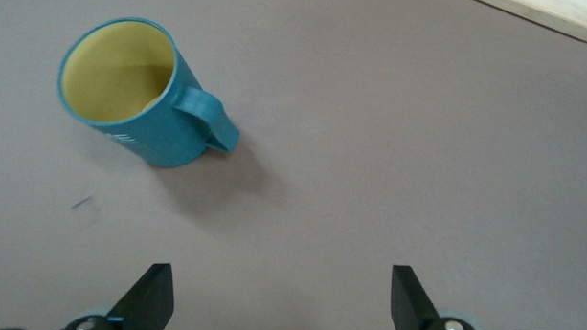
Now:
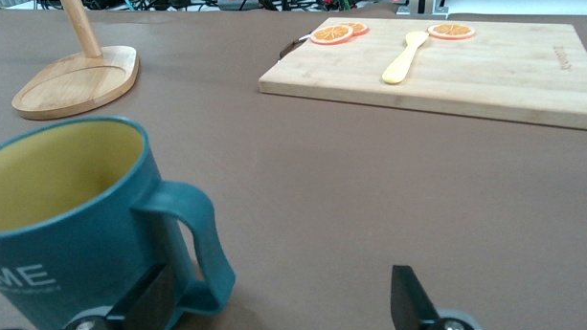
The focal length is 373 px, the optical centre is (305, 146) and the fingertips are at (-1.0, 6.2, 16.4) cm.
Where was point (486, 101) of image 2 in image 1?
out of view
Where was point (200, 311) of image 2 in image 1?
[217, 148]
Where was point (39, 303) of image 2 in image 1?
[127, 146]
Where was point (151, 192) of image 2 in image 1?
[182, 96]
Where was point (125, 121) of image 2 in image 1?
[160, 28]
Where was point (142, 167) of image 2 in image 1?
[175, 80]
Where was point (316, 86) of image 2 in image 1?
out of view
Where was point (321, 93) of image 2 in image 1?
out of view
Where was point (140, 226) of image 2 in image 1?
[177, 114]
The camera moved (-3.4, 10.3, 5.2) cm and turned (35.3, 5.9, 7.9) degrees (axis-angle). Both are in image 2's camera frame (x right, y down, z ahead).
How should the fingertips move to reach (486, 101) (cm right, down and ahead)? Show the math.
Match in image 1: out of view, so can't triangulate
Depth ≈ 33.0 cm
Right of the camera ≈ 16.2 cm
Down from the camera ≈ -4.0 cm
From the fingertips = (right, down, depth) - fingertips = (16.2, -4.0, 33.0) - (-1.0, 6.2, 16.4) = (17.2, -10.2, 16.6) cm
Is that point where the fingertips would close? no
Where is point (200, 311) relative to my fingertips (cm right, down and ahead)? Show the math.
Match in image 1: (217, 148)
Lens distortion: small
Corrected for the turn = (217, 148) rotated by (-35.3, -5.9, -7.9) degrees = (167, 439)
Shift in y = 439 - 311 = 128 px
Pixels from centre = 439 - 146 = 293 px
Depth = (focal length × move down - pixels from centre × move ahead) / shift = (373 × 10.3 - 293 × 5.2) / 128 = (3841.9 - 1523.6) / 128 = 2318.3 / 128 = 18.1 cm
Right of the camera = (x - centre x) × depth / focal length = (200 - 305) × 18.1 / 373 = -5.1 cm
Down from the camera = (y - centre y) × depth / focal length = (311 - 146) × 18.1 / 373 = 8.0 cm
From the fingertips = (right, down, depth) - fingertips = (-5.1, 8.0, 18.1) - (-1.0, 6.2, 16.4) = (-4.1, 1.8, 1.7) cm
Is that point where the fingertips would close? no
